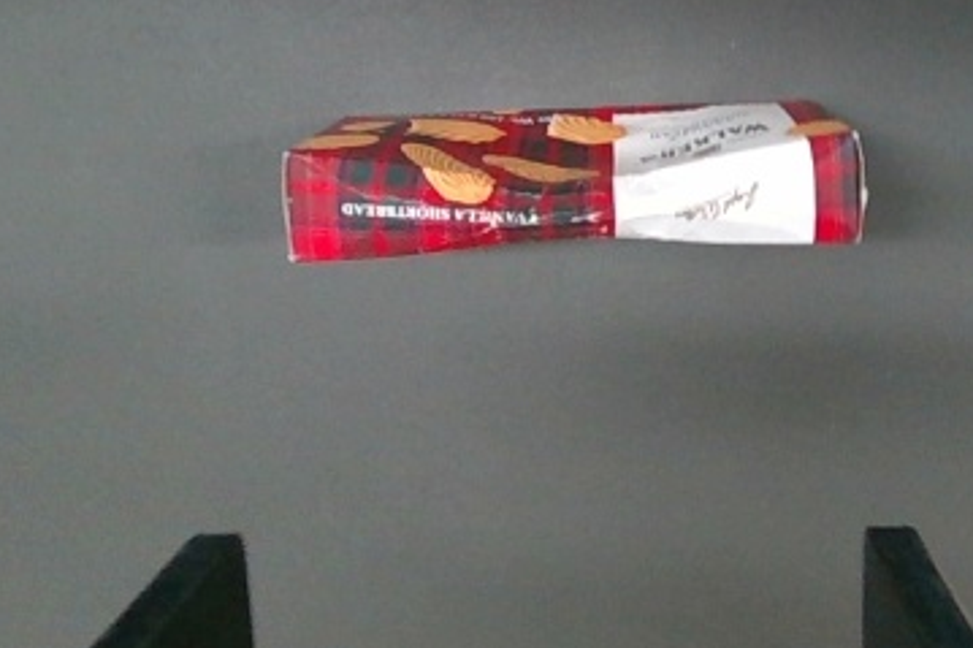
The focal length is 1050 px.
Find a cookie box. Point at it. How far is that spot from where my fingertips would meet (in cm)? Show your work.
Where the fingertips would meet: pixel (548, 540), depth ≈ 16.3 cm
Cookie box: pixel (570, 183), depth ≈ 38.5 cm
Ahead = object depth - fingertip depth = 38.5 - 16.3 = 22.2 cm
Right of the fingertips ≈ -0.8 cm
Down from the fingertips ≈ -6.0 cm
Distance = √(ahead² + right² + down²) = √(22.2² + (-0.8)² + (-6.0)²) = 23.0 cm
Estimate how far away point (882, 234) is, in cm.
48.9
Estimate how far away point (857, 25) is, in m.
0.473
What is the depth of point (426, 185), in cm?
37.8
